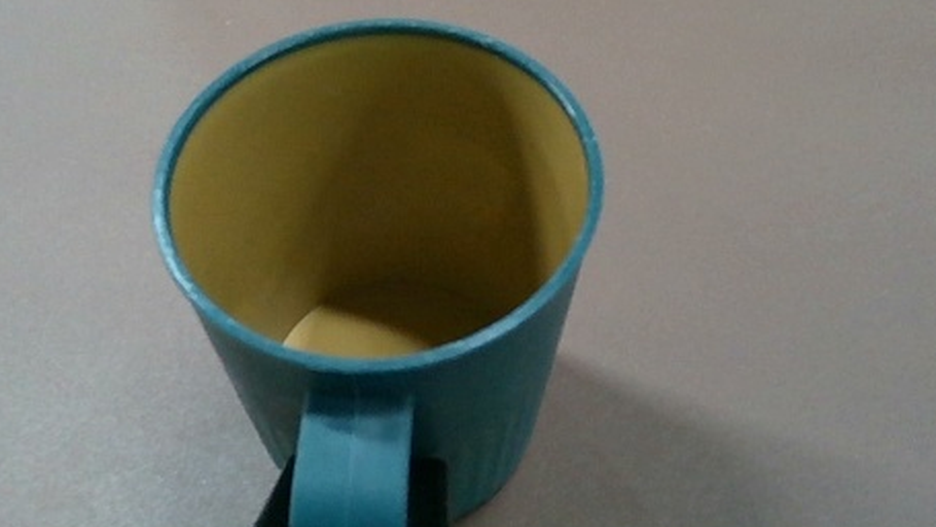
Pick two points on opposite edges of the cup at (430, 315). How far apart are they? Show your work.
Actual size ≈ 11.5 cm
Endpoints: (308, 31), (503, 483)
Apparent size = sqrt((503 - 308)^2 + (483 - 31)^2) = 492 px
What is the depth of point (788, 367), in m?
0.21
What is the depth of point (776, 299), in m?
0.23
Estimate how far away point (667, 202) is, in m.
0.26
